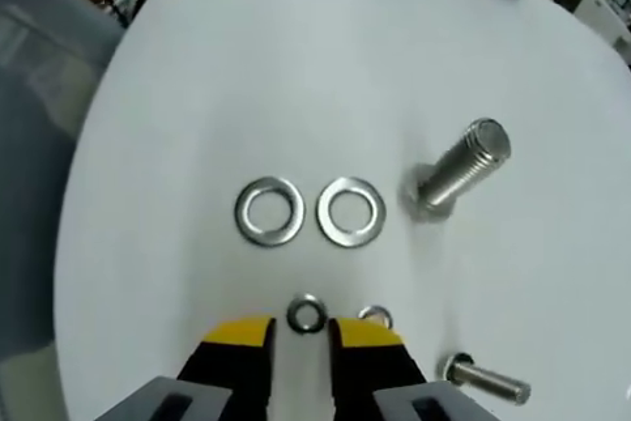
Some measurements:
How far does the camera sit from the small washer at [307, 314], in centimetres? 12.3 centimetres
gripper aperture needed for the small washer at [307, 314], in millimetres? 19 millimetres
